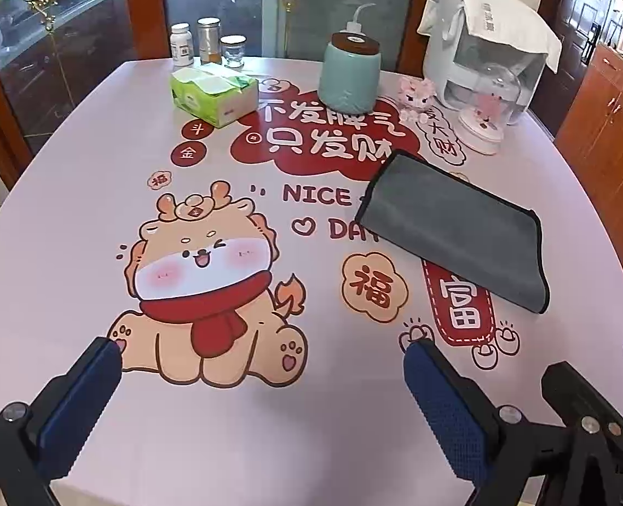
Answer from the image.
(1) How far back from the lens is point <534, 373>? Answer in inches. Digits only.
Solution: 13.3
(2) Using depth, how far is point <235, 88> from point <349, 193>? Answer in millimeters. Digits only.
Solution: 254
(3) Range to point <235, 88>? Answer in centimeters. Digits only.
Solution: 49.4
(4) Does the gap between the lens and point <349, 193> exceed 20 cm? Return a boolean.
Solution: True
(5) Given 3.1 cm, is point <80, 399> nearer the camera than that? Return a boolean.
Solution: False
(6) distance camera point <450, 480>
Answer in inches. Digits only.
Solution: 10.4
